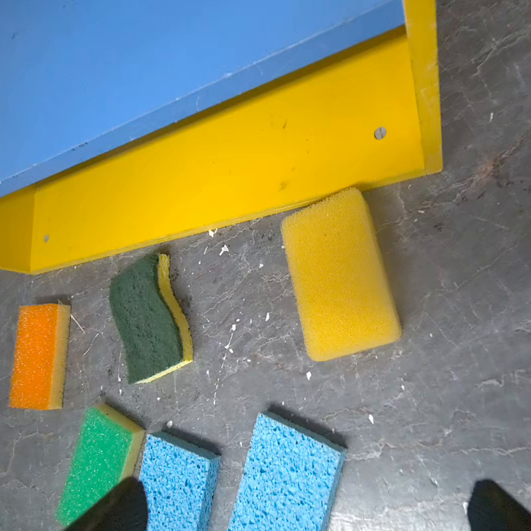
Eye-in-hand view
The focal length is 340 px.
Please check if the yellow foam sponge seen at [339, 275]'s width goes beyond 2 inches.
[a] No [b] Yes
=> [b]
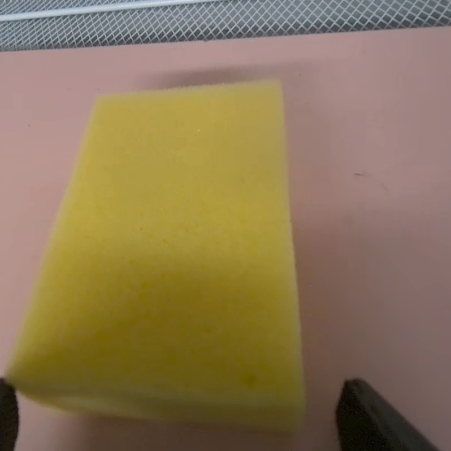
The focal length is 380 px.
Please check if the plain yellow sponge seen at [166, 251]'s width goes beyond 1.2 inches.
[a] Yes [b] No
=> [a]
